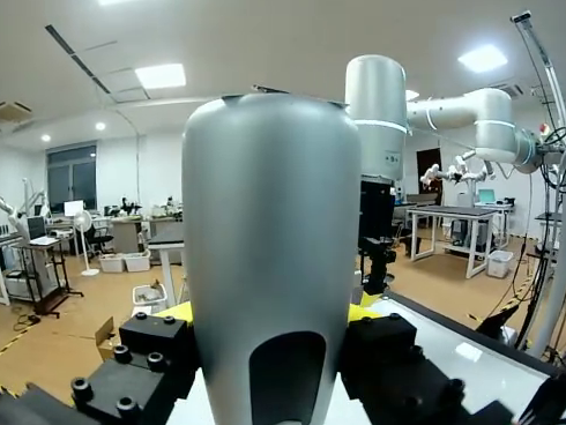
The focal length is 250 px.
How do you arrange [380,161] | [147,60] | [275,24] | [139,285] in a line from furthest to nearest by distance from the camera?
[139,285], [147,60], [275,24], [380,161]

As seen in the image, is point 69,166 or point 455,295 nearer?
point 455,295

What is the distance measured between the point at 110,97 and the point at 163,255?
2.812 metres

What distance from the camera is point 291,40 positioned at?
6.916 feet

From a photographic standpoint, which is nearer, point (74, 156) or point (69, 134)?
point (69, 134)

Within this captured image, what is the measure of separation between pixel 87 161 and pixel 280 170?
6101 mm

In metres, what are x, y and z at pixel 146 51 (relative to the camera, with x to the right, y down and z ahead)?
(-1.397, -1.683, 1.830)

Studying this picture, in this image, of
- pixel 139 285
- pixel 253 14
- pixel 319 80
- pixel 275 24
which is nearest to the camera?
pixel 253 14

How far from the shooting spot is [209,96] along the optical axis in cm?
337.7

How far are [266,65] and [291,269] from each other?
10.389 feet

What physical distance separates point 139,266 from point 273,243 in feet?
12.303

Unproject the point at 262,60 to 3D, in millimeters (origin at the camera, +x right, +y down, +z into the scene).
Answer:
(-223, -1823, 2521)

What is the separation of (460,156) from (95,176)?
266.70 inches

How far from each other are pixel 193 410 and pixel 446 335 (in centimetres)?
48.8

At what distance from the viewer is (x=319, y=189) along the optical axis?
0.208 ft

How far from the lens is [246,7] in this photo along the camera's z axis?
4.872 feet

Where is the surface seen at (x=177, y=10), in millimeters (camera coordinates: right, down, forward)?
(-840, -1660, 1346)

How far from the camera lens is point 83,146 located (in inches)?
160.14

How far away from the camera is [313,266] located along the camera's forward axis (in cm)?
6.5

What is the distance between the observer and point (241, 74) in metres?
2.824

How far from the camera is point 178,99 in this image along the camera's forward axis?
3.205 metres

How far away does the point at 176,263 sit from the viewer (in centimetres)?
344.3

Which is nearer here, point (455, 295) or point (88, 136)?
point (455, 295)
